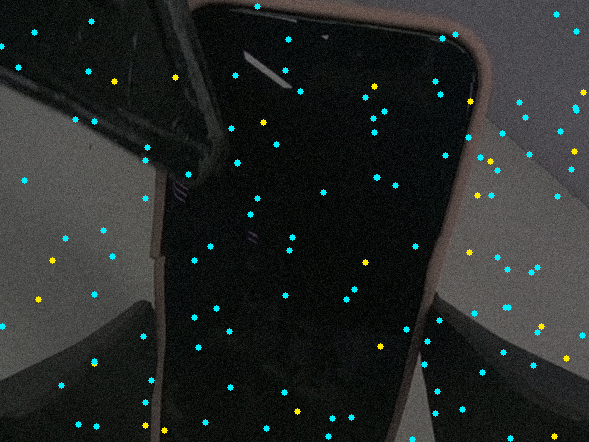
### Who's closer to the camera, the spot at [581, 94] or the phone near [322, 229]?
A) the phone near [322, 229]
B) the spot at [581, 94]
A

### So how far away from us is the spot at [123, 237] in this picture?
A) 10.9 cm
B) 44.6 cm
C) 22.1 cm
B

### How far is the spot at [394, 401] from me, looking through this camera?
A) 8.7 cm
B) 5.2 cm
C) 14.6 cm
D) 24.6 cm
C

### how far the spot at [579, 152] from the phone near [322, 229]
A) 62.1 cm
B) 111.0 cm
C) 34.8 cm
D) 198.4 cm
A

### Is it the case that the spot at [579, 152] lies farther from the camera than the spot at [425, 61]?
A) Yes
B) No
A

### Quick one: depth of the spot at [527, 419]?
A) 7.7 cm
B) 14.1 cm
A

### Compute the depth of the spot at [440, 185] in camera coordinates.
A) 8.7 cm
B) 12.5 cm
B

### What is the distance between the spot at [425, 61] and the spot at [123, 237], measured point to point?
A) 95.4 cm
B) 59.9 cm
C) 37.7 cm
C

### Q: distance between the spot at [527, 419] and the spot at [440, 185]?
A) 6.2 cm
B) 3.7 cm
A

